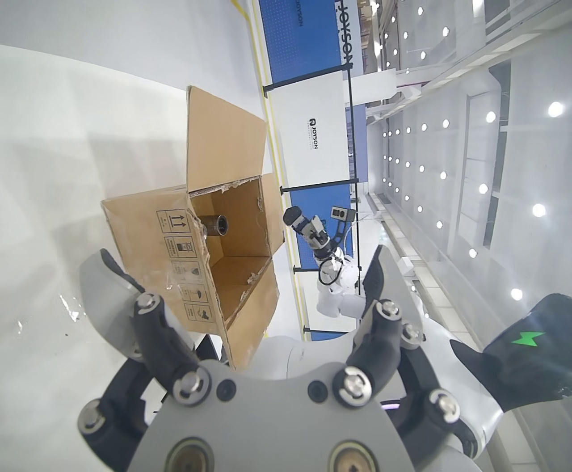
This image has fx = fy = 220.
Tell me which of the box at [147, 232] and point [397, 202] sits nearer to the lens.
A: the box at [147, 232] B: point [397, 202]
A
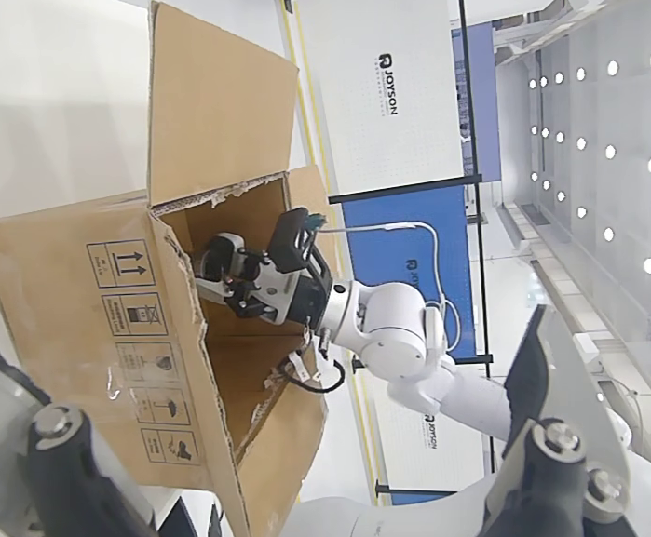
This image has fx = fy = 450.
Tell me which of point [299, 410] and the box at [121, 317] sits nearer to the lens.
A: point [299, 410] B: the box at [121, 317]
B
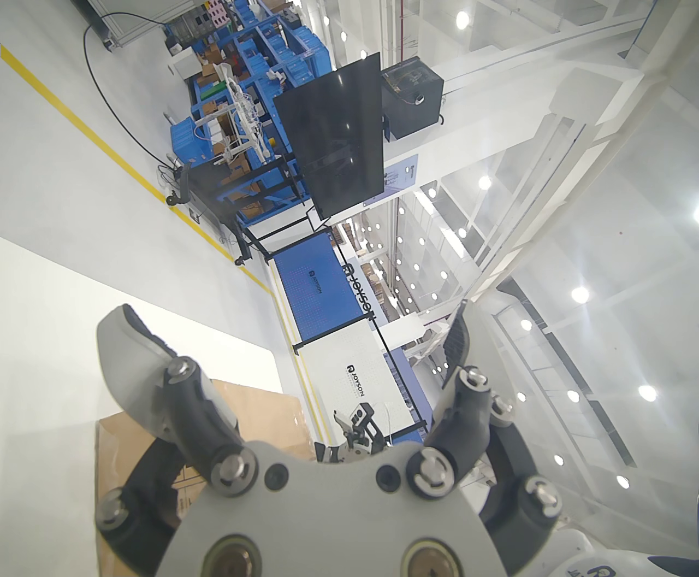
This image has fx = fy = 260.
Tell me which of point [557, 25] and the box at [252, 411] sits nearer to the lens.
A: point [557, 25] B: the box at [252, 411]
B
